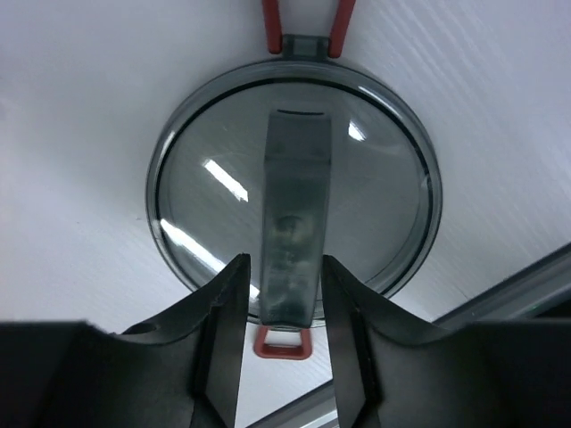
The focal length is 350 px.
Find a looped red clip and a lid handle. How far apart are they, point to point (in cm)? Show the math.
Looped red clip: at (272, 21), depth ≈ 13.7 cm
Lid handle: at (298, 143), depth ≈ 13.1 cm
Difference across the image ≈ 5.0 cm
Depth difference = 13.7 - 13.1 = 0.6 cm
Distance = √(difference across the image² + depth difference²) = √(5.0² + 0.6²) = 5.0 cm
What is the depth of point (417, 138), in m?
0.157
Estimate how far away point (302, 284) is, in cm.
14.5
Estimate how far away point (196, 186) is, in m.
0.174
